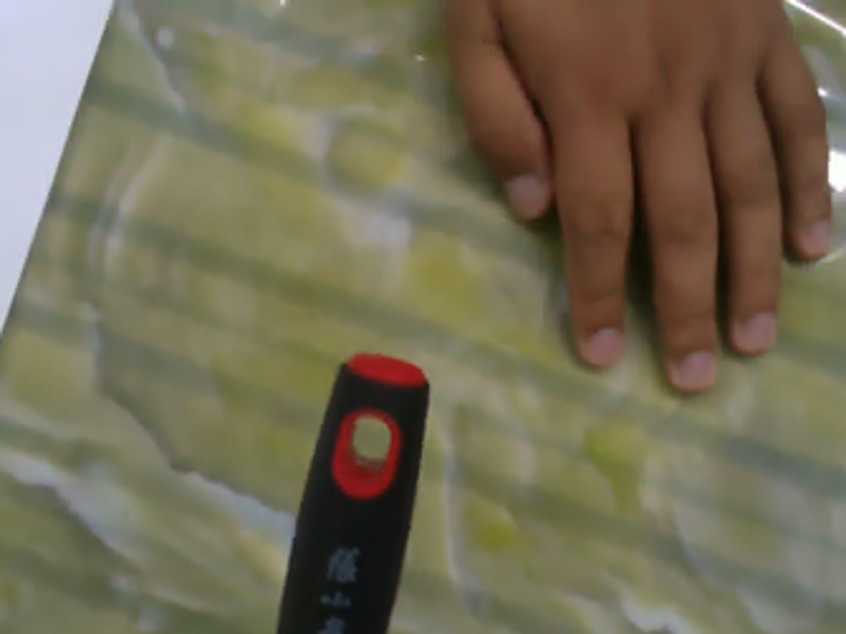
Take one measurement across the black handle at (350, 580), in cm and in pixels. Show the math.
Real size ≈ 2.4 cm
Endpoints: (289, 568), (396, 589)
Size in pixels = √((396 − 289)² + (589 − 568)²) = 109 px
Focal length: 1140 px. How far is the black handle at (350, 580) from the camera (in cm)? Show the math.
Depth = focal length × real size / size in pixels = 1140 × 2.4 / 109 = 25.1 cm
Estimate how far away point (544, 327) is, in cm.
39.0
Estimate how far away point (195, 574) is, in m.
0.389
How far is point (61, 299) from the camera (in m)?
0.394
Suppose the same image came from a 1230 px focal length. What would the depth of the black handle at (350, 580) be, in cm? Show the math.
Depth = focal length × real size / size in pixels = 1230 × 2.4 / 109 = 27.1 cm
